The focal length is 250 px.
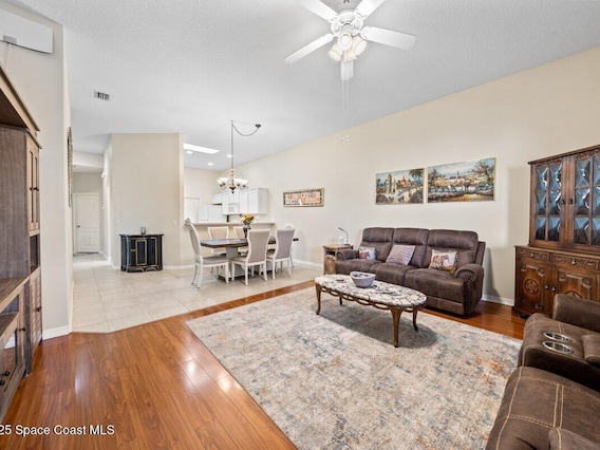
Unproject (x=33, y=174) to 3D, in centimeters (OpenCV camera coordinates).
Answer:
(-215, -41, 213)

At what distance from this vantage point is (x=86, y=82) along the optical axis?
3.64 m

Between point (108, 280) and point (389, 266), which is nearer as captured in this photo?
point (389, 266)

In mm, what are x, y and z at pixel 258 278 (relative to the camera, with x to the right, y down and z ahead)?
(-817, 1060, 5045)

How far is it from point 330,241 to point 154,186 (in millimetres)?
4250

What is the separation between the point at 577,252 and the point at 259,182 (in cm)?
704

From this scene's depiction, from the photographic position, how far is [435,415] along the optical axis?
4.99 ft

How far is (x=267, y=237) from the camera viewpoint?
4605mm

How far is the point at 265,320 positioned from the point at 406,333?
1.56 meters

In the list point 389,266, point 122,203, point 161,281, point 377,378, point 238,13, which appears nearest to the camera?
point 377,378

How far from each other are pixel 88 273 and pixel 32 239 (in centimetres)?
412

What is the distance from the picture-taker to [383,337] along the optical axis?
2492 mm

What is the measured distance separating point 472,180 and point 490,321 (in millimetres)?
1980

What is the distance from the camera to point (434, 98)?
3961 millimetres

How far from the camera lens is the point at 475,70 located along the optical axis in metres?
3.14

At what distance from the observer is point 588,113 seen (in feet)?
8.91

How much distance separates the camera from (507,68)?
309 cm

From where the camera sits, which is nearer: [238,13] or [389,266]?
[238,13]

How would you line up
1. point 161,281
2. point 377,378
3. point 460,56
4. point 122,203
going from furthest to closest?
point 122,203 > point 161,281 > point 460,56 > point 377,378

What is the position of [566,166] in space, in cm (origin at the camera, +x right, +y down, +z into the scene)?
(291, -64, 263)

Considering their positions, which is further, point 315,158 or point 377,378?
point 315,158

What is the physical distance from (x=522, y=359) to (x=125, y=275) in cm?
633

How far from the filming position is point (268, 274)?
536 cm
